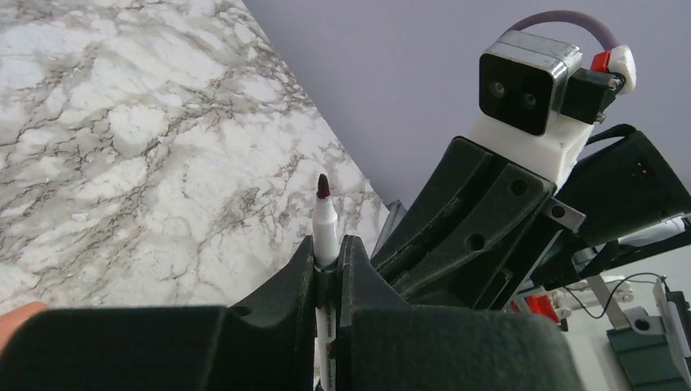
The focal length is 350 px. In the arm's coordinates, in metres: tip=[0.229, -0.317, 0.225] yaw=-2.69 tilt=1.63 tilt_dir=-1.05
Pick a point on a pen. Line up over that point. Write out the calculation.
Pen: pixel (324, 217)
Where the gripper would land: (105, 366)
Offset right in the picture ~ -0.031 m (as if seen from straight overhead; perspective puts the point's pixel right of the landing spot)
Offset up in the picture ~ -0.023 m (as if seen from straight overhead; perspective puts the point's pixel above the landing spot)
Picture right, in the arm's axes = (cos(yaw), sin(yaw)) = (cos(-2.69), sin(-2.69)) = (-0.900, -0.436)
Picture up, in the arm's axes = (-sin(yaw), cos(yaw)) = (0.436, -0.900)
Move = offset right * picture right + offset up * picture up = -0.031 * (-0.900, -0.436) + (-0.023) * (0.436, -0.900) = (0.018, 0.034) m
Target = tip + move = (0.229, -0.317) + (0.018, 0.034) = (0.247, -0.283) m
Distance to move = sqrt(0.018**2 + 0.034**2) = 0.038 m
Lined up before the move (within 0.02 m)? 0.038 >= 0.02, so no
